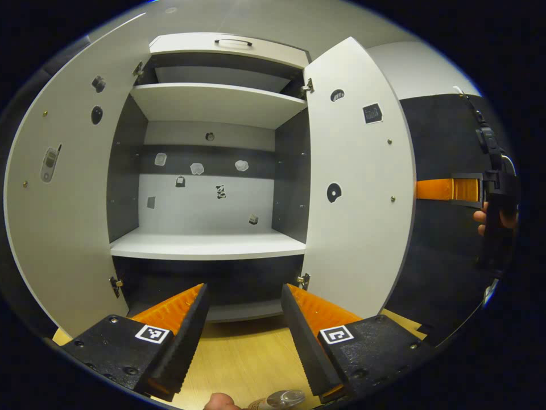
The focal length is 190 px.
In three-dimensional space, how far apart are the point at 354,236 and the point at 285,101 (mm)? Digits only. 414
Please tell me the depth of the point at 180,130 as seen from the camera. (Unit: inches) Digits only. 20.7
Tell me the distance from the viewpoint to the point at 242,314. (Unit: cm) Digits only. 35.3
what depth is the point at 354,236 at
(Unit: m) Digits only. 0.279
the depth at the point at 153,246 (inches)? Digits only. 12.3
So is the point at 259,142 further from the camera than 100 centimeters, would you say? no
